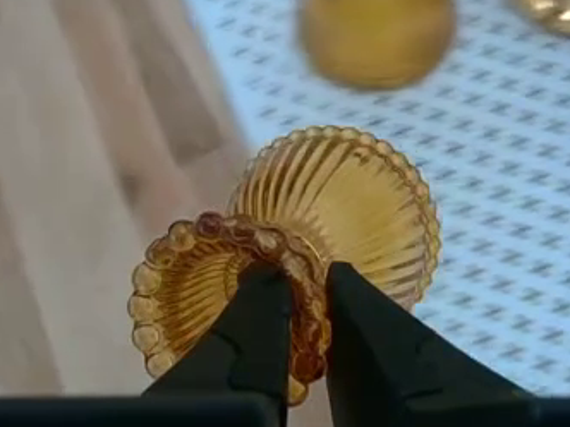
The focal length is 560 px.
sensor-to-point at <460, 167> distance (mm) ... 228
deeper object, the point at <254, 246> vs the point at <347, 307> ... point at <254, 246>
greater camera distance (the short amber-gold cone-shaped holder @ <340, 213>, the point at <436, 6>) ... point at <436, 6>
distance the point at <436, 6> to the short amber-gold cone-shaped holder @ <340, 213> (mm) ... 125
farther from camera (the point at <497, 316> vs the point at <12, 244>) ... point at <12, 244>
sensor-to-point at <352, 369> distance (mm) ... 76
